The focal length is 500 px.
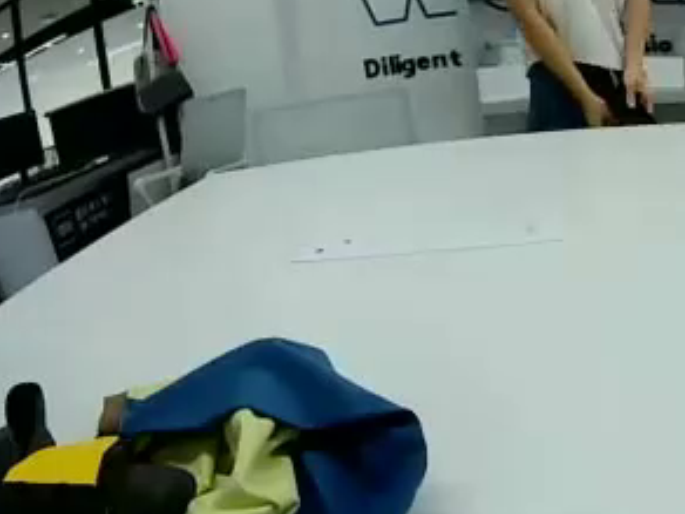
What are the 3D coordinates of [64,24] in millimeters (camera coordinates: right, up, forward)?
(-2361, 1840, 3293)

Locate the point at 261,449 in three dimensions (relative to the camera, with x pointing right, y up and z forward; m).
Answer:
(-0.040, -0.092, 0.223)

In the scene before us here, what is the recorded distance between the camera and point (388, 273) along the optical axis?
0.469 m

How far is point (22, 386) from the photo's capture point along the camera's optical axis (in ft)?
0.543

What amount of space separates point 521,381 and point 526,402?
2.1 centimetres

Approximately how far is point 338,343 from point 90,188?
2195mm

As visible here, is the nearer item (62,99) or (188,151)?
(188,151)

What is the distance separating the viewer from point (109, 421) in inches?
10.34

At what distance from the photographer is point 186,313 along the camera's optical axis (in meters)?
0.465

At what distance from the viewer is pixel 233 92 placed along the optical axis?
7.421ft

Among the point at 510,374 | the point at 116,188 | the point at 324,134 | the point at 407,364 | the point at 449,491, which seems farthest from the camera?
the point at 116,188

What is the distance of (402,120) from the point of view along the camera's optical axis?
3.879ft

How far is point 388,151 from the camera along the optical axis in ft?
3.504

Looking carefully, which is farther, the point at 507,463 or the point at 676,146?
the point at 676,146

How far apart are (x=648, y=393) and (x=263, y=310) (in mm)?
319

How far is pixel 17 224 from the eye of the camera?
1891mm

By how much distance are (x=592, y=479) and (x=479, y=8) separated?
2.627 metres

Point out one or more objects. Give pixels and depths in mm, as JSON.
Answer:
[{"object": "table", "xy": [658, 325], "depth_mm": 290}]
